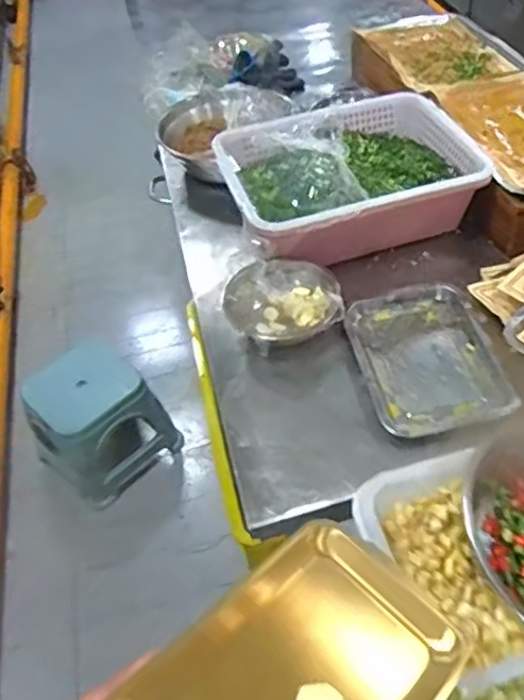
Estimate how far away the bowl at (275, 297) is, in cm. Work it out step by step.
Edge pixels: (221, 304), (344, 304)
Physical size ≈ 17.7 cm
Size in the image = 344 − 221 = 123 px
Focal length ≈ 630 px
Distance from the camera = focal length × physical size ÷ size in the image = 630 × 17.7 ÷ 123 = 90.7 cm
